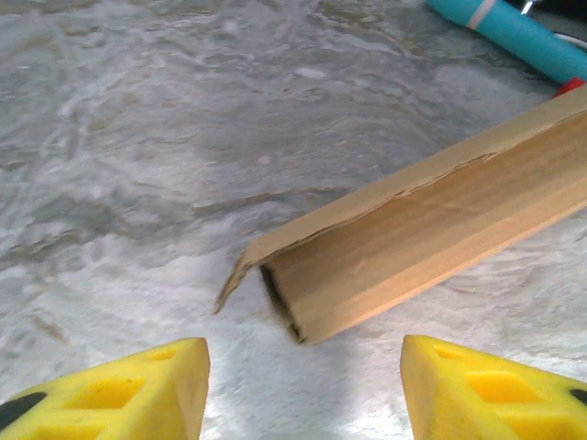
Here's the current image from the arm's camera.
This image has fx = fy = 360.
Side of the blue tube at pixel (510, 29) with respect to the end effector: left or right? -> Easy: right.
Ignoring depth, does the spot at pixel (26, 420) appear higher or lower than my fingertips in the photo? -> In the photo, the spot at pixel (26, 420) appears lower than the fingertips.
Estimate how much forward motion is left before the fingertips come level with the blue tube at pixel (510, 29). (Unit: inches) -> That'd be 13.8 in.
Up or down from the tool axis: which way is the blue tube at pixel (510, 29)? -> Move the gripper up.
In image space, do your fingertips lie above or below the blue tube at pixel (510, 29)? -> The fingertips appear below the blue tube at pixel (510, 29) in the picture.
